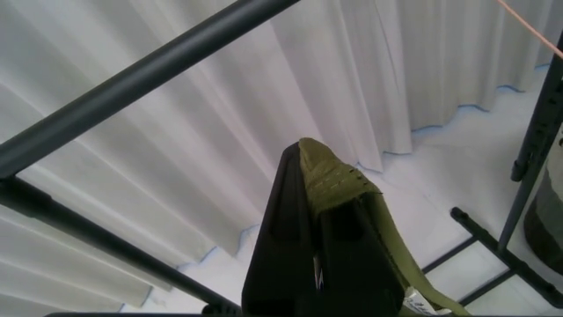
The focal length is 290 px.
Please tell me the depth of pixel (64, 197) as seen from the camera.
0.956 metres
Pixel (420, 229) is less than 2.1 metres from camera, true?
yes
